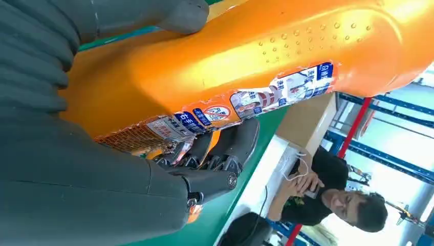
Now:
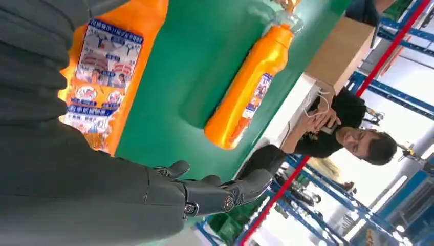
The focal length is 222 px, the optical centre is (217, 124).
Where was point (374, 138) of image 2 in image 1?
[361, 201]
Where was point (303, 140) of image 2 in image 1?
[289, 205]
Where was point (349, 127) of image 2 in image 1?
[334, 190]
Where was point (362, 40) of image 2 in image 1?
[325, 105]
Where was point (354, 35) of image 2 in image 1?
[317, 99]
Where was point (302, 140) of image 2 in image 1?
[288, 205]
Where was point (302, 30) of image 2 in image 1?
hidden
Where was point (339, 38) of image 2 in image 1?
[304, 102]
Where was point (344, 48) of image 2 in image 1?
[310, 111]
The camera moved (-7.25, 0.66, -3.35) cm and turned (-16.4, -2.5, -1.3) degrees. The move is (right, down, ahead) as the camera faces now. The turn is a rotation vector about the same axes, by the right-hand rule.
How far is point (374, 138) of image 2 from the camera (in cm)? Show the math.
Same point in image 1: (361, 201)
Lens distortion: small
With the camera's turn undone = (361, 201) rotated by (16.4, 2.5, 1.3) degrees = (365, 139)
Parallax in x = 365 - 374 = -9 px, too small to triangulate
Depth by eye: about 118.1 cm
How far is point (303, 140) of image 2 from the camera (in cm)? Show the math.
Same point in image 1: (289, 205)
Lens distortion: small
With the camera's turn undone = (289, 205) rotated by (16.4, 2.5, 1.3) degrees = (294, 140)
Parallax in x = 294 - 303 = -9 px, too small to triangulate
Depth by eye: about 148.4 cm
